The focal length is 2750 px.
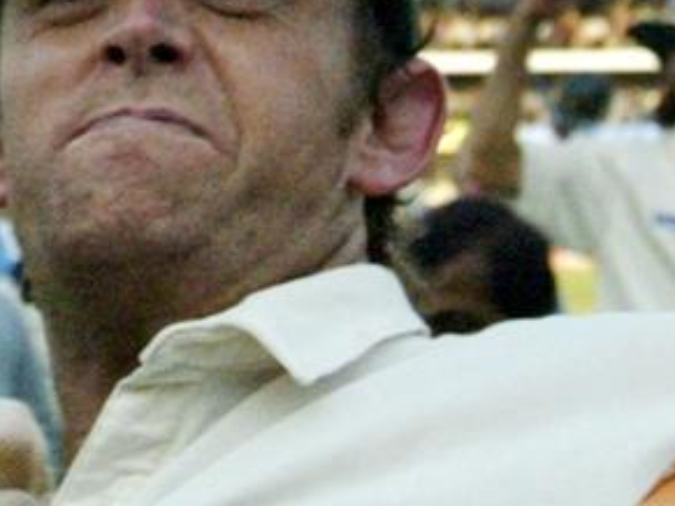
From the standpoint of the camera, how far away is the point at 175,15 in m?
2.34

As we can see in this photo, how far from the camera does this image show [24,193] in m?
2.37

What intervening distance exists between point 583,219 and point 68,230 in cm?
416

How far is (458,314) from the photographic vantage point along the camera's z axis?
14.0ft

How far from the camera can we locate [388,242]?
2683 millimetres

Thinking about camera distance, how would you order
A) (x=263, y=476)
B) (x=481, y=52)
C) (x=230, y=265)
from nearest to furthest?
(x=263, y=476) → (x=230, y=265) → (x=481, y=52)

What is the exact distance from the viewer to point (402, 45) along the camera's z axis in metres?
2.52

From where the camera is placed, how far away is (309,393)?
202 centimetres

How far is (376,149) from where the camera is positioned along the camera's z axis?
2530 millimetres

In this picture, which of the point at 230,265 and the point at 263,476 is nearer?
the point at 263,476

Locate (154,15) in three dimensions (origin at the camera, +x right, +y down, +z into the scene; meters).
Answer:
(-0.15, -0.20, 2.33)

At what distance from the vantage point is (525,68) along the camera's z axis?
20.4 feet

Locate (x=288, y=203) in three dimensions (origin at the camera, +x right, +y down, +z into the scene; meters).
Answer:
(-0.04, -0.04, 2.34)

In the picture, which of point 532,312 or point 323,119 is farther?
point 532,312

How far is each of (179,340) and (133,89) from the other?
0.32 m

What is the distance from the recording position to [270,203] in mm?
2323

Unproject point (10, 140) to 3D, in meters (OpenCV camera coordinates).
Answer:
(-0.28, -0.10, 2.41)

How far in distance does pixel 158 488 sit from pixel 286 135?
43 centimetres

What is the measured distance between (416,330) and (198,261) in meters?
0.22

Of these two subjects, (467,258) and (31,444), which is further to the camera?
(467,258)

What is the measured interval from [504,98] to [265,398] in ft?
13.6

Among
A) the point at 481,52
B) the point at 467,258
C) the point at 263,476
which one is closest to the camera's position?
the point at 263,476
